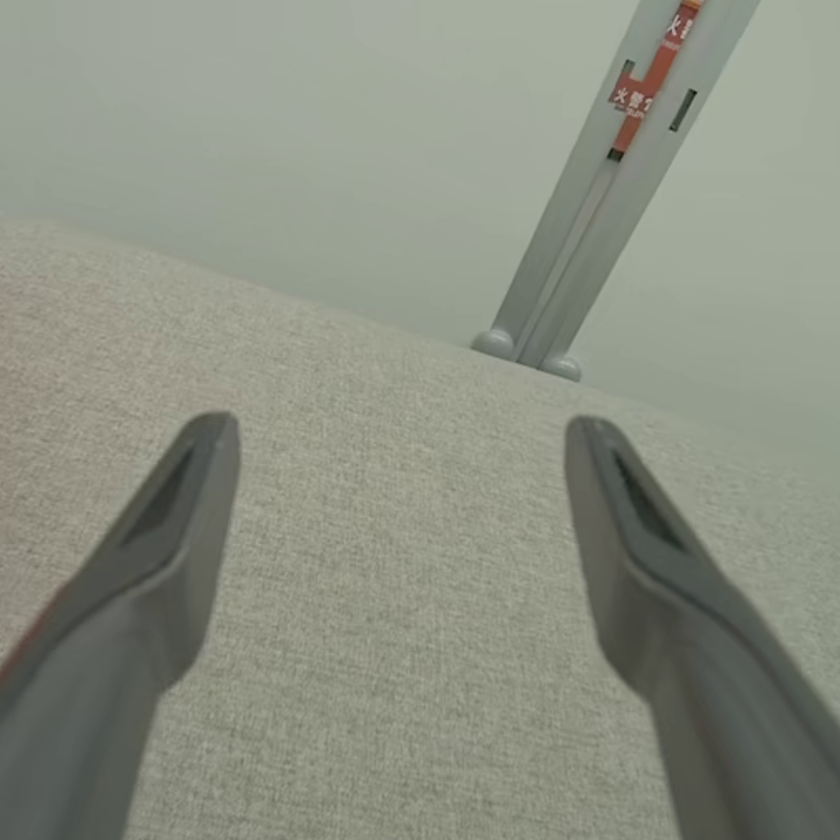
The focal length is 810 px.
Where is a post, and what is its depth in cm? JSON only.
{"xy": [591, 243], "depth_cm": 71.9}
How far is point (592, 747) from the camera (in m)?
0.245
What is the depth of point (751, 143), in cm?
66.2
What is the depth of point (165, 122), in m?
0.674
